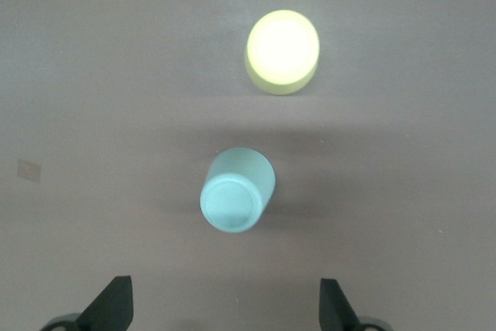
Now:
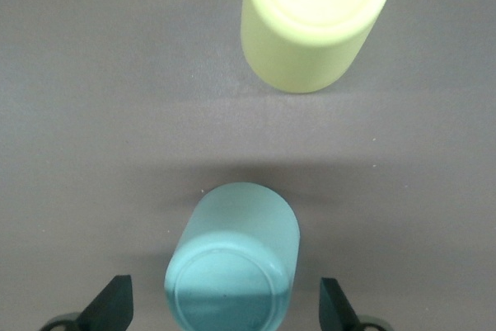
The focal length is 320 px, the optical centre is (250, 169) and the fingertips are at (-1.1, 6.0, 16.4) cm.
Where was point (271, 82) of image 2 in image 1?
[261, 87]
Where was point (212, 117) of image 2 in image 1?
[224, 106]
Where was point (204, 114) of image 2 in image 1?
[219, 104]
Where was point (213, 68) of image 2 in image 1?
[226, 77]
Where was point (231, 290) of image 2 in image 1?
[234, 203]
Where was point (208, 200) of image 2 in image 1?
[221, 157]
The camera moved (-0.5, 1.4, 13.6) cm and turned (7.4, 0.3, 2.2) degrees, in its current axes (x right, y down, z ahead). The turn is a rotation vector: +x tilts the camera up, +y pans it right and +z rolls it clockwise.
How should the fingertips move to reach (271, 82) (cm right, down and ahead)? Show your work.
In image 1: (261, 87)
Lens distortion: small
Corrected for the turn = (261, 87) rotated by (-7.4, -0.3, -2.2) degrees = (257, 130)
Disparity in y = 130 - 82 = 48 px
Pixels from centre = 130 - 169 = -39 px
Depth = (focal length · move down - pixels from centre · move ahead) / disparity = (320 · 1.4 - (-39) · 13.6) / 48 = (448 - (-530.4)) / 48 = 978.4 / 48 = 20.4 cm
Right of the camera = (x - centre x) · depth / focal length = (271 - 250) · 20.4 / 320 = 1.3 cm
Down from the camera = (y - centre y) · depth / focal length = (82 - 169) · 20.4 / 320 = -5.5 cm
From the fingertips = (right, down, depth) - fingertips = (1.3, -5.5, 20.4) - (-1.1, 6.0, 16.4) = (2.4, -11.5, 4.0) cm
Between the fingers? no
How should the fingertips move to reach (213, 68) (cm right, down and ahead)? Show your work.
In image 1: (226, 77)
Lens distortion: small
Corrected for the turn = (226, 77) rotated by (-7.4, -0.3, -2.2) degrees = (222, 121)
Disparity in y = 121 - 68 = 53 px
Pixels from centre = 121 - 169 = -48 px
Depth = (focal length · move down - pixels from centre · move ahead) / disparity = (320 · 1.4 - (-48) · 13.6) / 53 = (448 - (-652.8)) / 53 = 1100.8 / 53 = 20.8 cm
Right of the camera = (x - centre x) · depth / focal length = (213 - 250) · 20.8 / 320 = -2.4 cm
Down from the camera = (y - centre y) · depth / focal length = (68 - 169) · 20.8 / 320 = -6.6 cm
From the fingertips = (right, down, depth) - fingertips = (-2.4, -6.6, 20.8) - (-1.1, 6.0, 16.4) = (-1.3, -12.6, 4.4) cm
Between the fingers? no
